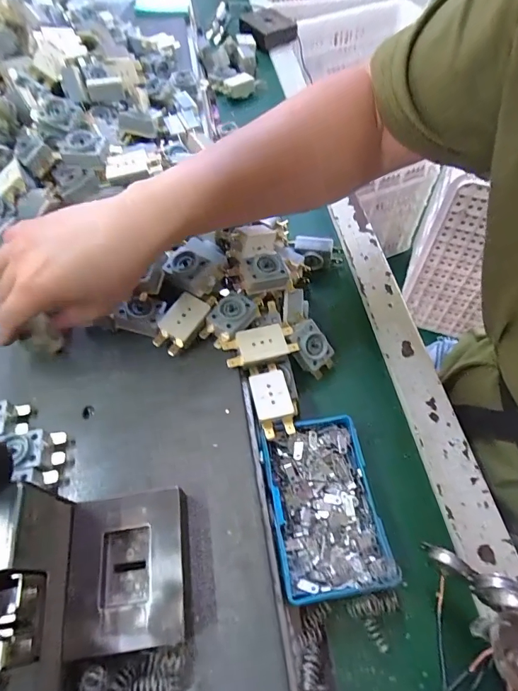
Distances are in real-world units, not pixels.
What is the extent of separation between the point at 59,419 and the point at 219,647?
0.19 meters

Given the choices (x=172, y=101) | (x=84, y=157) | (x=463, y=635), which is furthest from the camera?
(x=172, y=101)

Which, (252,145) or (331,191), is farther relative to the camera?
(331,191)

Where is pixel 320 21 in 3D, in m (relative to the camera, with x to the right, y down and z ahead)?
(0.159, -0.830, 1.048)

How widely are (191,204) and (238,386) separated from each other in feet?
0.45

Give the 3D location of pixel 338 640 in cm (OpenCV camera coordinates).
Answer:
(5.2, 19.3, 26.8)

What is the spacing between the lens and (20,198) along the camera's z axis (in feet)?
1.17

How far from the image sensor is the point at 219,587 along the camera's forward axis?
0.25 metres

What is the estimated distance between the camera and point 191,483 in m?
0.28

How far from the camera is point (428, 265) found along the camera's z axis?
3.323 ft

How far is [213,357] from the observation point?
1.079 feet

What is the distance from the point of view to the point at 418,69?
263mm

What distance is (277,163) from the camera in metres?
0.30

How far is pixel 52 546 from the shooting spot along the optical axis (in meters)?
0.23

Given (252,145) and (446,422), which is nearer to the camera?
(252,145)

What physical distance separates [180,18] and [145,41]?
0.22m

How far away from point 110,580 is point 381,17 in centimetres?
142.4

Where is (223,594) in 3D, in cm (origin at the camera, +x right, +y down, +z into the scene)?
(-2.1, 15.0, 24.6)

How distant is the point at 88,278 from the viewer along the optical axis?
27.3 centimetres

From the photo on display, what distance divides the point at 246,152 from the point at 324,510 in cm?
26.2

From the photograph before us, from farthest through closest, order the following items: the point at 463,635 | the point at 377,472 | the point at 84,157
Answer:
the point at 84,157, the point at 377,472, the point at 463,635

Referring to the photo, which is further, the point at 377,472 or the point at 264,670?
the point at 377,472

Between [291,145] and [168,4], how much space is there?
0.62 m
